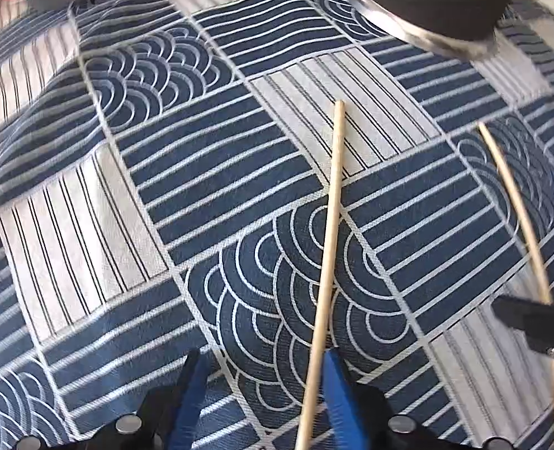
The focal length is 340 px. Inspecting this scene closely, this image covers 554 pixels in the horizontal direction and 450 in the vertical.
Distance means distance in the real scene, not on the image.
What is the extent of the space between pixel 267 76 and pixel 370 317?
12.7cm

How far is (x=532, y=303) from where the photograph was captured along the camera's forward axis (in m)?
0.103

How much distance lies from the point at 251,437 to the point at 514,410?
0.392 feet

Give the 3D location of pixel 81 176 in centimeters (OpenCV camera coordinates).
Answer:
(-9.2, -2.6, 14.6)

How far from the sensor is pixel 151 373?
0.382ft

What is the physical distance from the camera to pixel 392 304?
12.9 centimetres

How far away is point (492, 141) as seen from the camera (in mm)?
160

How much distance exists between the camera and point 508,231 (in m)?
0.143

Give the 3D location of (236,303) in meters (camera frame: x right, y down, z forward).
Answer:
(-0.015, 0.030, 0.128)

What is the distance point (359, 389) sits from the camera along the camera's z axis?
0.088 metres

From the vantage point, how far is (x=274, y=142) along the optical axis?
15.4 centimetres

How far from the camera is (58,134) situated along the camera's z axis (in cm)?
15.5

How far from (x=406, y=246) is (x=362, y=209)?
0.024 meters

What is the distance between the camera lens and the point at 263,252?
0.443 ft

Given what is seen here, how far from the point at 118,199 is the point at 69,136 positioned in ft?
0.182

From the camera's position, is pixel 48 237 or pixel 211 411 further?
pixel 48 237

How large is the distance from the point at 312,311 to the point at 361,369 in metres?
0.030

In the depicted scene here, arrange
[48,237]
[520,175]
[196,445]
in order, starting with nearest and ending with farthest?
1. [196,445]
2. [48,237]
3. [520,175]

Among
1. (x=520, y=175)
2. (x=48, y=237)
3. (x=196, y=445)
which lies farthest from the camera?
(x=520, y=175)

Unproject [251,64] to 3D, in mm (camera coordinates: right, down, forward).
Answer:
(-13, -87, 172)

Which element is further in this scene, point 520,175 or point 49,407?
point 520,175

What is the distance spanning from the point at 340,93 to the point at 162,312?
13.3 cm
